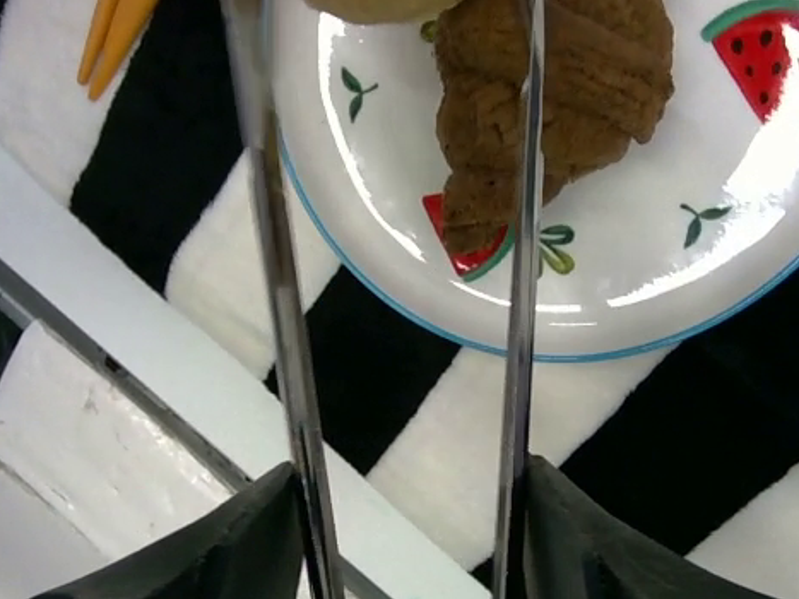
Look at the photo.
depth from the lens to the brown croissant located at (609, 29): around 18.1 cm
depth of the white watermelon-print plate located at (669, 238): around 22.8 cm
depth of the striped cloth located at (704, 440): around 24.8 cm
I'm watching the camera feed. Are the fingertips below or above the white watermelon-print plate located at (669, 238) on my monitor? below
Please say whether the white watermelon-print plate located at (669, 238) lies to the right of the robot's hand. yes
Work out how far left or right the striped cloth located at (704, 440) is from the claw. 10.4 cm right
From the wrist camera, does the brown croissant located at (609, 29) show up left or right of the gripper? right
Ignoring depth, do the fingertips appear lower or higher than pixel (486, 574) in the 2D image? higher
